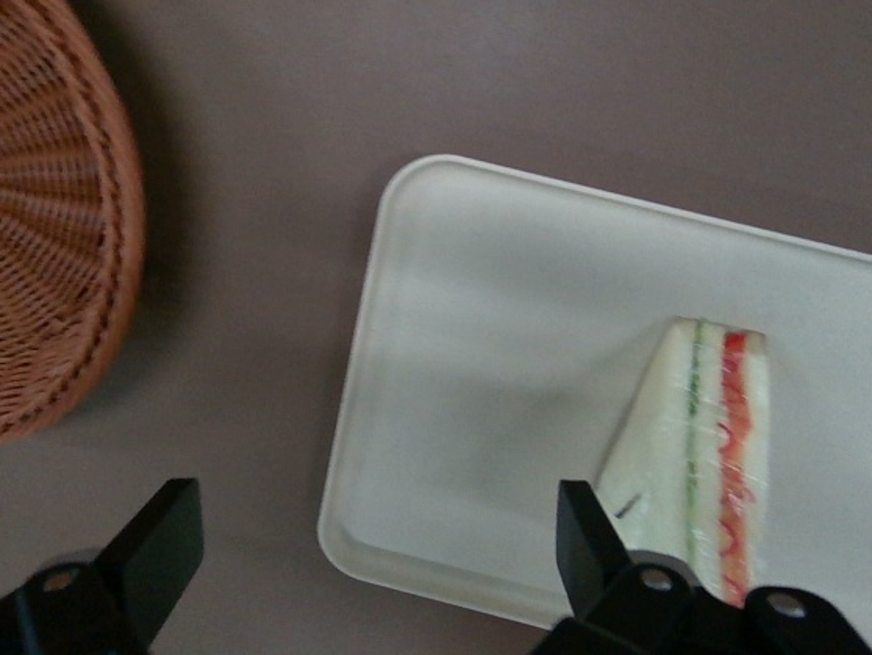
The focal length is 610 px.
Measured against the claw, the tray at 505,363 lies right.
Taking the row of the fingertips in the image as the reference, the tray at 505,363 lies above it.
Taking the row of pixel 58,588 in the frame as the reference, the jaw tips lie above it.
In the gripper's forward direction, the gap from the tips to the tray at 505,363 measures 172mm.
